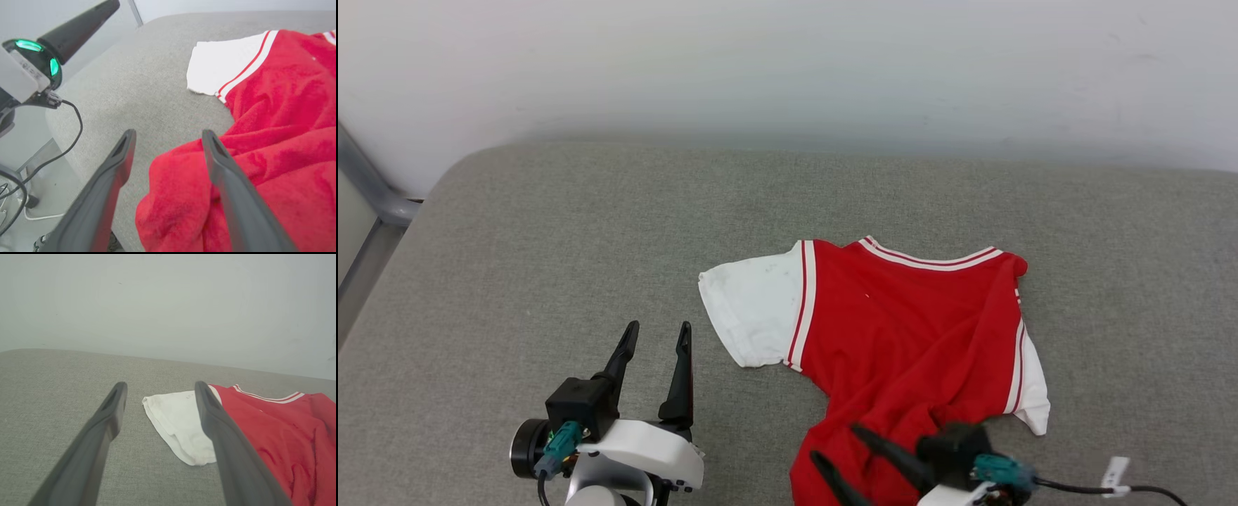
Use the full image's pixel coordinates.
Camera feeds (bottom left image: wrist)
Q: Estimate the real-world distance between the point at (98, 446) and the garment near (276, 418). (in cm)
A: 29.3 cm.
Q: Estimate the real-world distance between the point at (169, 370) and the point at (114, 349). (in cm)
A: 29.3 cm.
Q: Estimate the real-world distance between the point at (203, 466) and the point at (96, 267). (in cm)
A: 56.8 cm.
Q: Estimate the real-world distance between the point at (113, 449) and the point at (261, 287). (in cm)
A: 61.4 cm.
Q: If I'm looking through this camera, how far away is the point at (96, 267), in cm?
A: 47.5 cm.
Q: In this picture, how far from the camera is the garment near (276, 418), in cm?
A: 27.4 cm.
